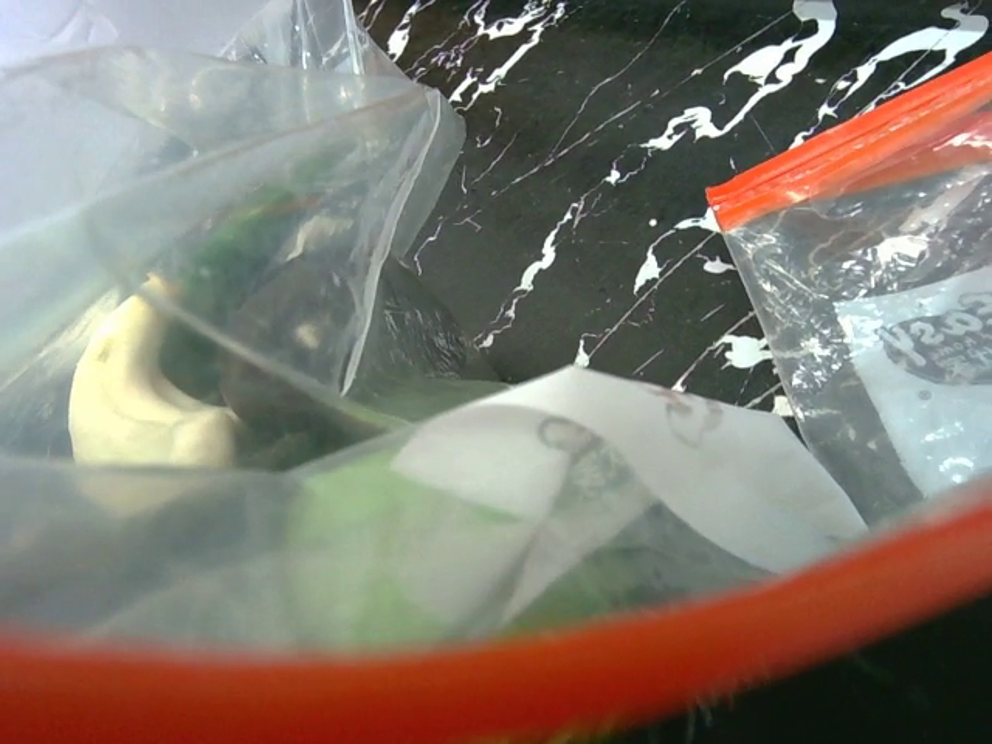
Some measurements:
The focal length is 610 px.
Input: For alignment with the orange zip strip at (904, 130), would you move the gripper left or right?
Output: right
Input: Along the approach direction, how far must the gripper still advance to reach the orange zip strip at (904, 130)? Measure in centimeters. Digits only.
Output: 3.9
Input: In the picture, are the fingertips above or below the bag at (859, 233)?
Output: below
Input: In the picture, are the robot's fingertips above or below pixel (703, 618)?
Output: above
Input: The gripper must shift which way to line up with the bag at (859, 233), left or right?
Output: right
